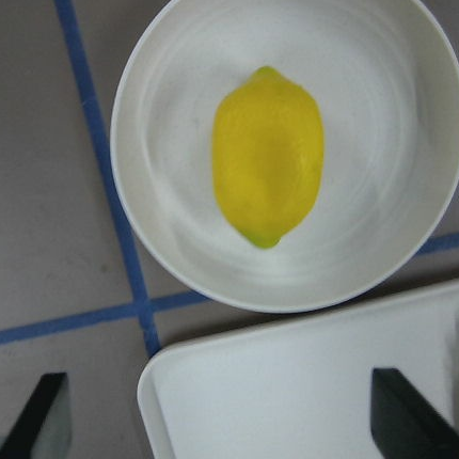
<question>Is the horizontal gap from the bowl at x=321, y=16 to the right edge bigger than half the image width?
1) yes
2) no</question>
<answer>2)</answer>
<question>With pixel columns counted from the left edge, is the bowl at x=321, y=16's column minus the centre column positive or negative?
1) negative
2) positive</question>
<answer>2)</answer>
